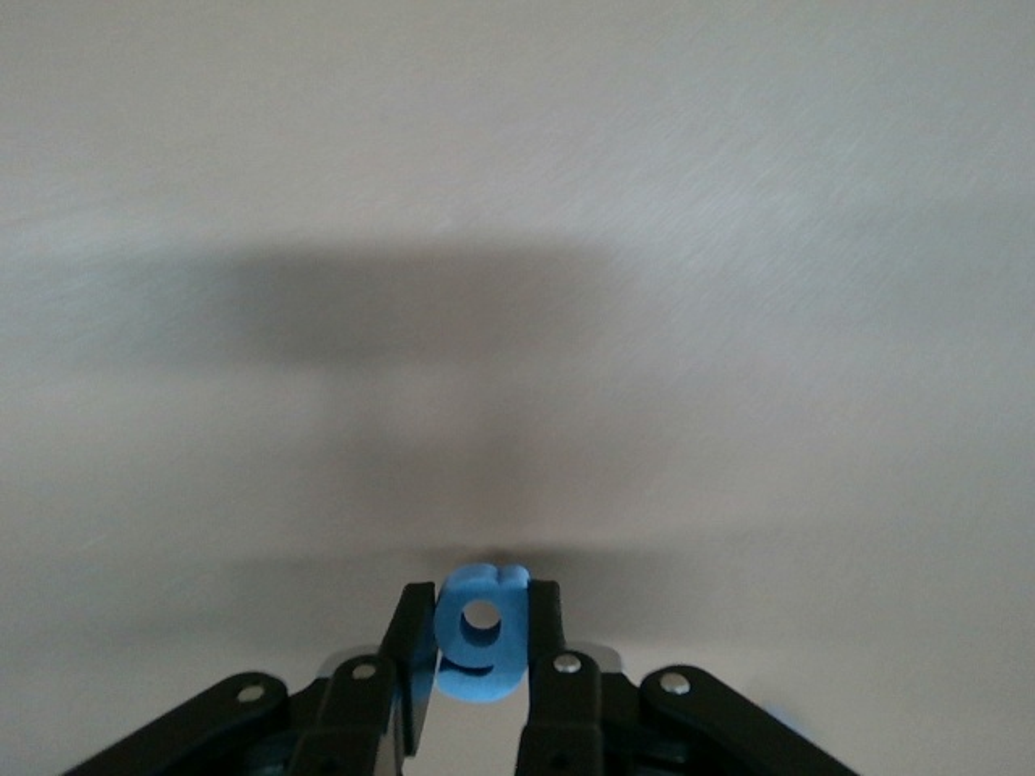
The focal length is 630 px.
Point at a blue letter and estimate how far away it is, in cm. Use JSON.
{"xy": [479, 644], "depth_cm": 15.1}
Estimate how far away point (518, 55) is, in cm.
14.6
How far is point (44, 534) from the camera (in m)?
0.17
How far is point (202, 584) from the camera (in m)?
0.17
